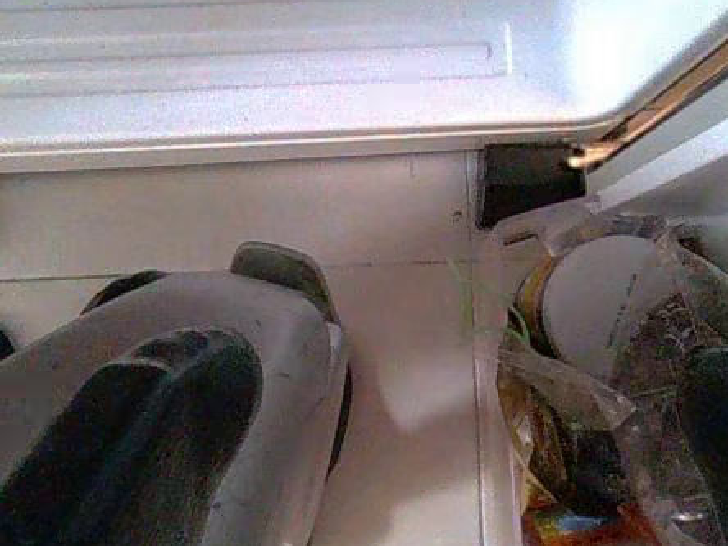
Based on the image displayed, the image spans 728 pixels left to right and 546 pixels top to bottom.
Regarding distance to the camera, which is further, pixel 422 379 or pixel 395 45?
pixel 422 379

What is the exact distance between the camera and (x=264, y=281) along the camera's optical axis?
0.245 metres

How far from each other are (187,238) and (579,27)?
33.5 cm

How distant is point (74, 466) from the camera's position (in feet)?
0.214

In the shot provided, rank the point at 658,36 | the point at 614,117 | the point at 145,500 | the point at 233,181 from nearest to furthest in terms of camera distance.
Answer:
the point at 145,500 → the point at 658,36 → the point at 614,117 → the point at 233,181

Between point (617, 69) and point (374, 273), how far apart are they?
0.252 m

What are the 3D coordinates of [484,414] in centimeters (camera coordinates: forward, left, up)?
(56.1, -10.3, -12.1)

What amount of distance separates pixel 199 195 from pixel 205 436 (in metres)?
0.481

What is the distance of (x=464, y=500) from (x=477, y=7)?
390mm

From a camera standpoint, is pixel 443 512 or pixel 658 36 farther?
pixel 443 512

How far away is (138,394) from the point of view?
0.243 feet

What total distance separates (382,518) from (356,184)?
0.285 m

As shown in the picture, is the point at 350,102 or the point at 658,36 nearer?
the point at 658,36

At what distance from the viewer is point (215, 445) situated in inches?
3.68

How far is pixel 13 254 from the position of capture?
565 mm

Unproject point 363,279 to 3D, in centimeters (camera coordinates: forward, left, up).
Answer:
(56.4, 0.0, -0.6)

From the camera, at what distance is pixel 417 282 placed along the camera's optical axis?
1.840ft

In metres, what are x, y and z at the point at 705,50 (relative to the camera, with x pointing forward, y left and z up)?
(0.287, -0.150, 0.098)

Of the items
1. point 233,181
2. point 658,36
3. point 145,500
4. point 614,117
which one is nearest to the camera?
point 145,500

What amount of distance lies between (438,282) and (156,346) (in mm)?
479

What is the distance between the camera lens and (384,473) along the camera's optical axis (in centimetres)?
56.6

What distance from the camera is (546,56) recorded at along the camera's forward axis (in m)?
0.429

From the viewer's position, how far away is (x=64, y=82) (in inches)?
17.67
